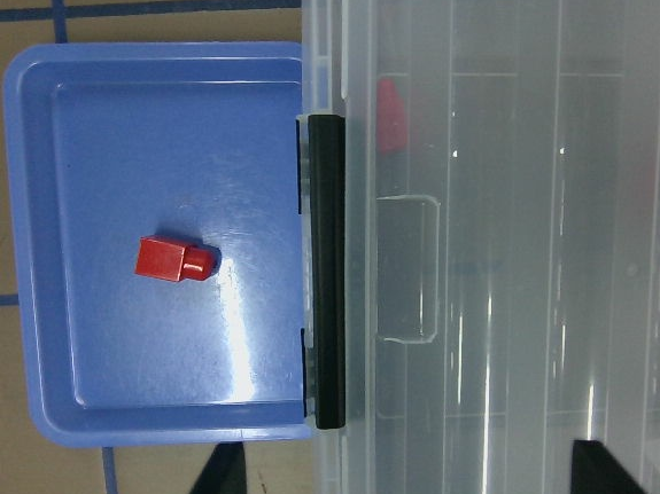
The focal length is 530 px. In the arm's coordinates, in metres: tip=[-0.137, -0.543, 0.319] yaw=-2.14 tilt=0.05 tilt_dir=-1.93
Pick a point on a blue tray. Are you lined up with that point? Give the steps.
Blue tray: pixel (136, 141)
Where the gripper would land: (367, 286)
Gap right in the image ≈ -0.196 m
Gap up in the image ≈ 0.130 m
Image right, in the arm's axes = (cos(yaw), sin(yaw)) = (cos(-2.14), sin(-2.14)) = (-0.539, -0.842)
Image up, in the arm's axes = (-sin(yaw), cos(yaw)) = (0.842, -0.539)
Move = gap right × image right + gap up × image up = -0.196 × (-0.539, -0.842) + 0.130 × (0.842, -0.539) = (0.215, 0.095) m
Goal = tip + move = (-0.137, -0.543) + (0.215, 0.095) = (0.078, -0.448) m
Distance to move = √(0.215² + 0.095²) = 0.235 m
Lined up (within 0.02 m)? 0.235 ≥ 0.02, so no
